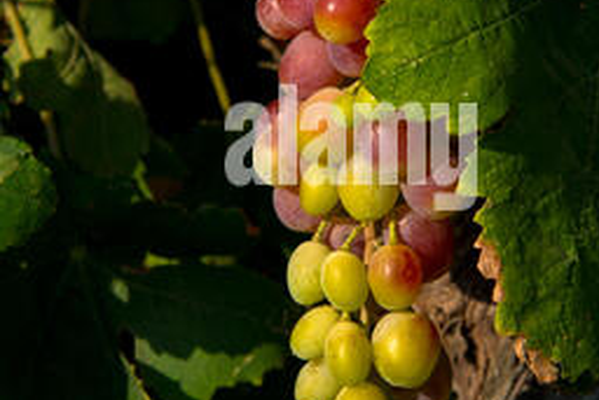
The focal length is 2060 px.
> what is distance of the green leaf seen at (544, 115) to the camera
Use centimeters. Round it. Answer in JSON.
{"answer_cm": 48}
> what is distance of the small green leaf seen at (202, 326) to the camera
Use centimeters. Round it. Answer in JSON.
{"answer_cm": 58}
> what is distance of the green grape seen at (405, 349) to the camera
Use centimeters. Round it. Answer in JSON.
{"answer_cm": 49}
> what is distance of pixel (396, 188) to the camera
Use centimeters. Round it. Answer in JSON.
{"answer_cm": 50}
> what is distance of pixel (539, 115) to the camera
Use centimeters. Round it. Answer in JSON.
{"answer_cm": 48}
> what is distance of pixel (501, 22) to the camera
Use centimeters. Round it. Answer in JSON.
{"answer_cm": 47}
